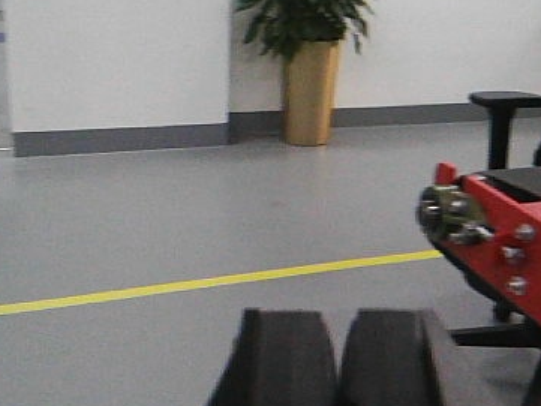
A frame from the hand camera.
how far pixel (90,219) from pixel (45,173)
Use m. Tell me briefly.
Somewhere around 0.61 m.
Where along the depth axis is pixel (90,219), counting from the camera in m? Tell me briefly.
It's 2.73 m away.
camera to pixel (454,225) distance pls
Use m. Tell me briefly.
The camera is 0.78 m from pixel (454,225).
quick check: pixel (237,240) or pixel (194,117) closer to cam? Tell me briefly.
I'd say pixel (237,240).
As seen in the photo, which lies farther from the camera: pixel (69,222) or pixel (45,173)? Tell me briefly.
That's pixel (45,173).
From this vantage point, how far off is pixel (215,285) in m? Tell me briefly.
About 2.25 m from the camera.
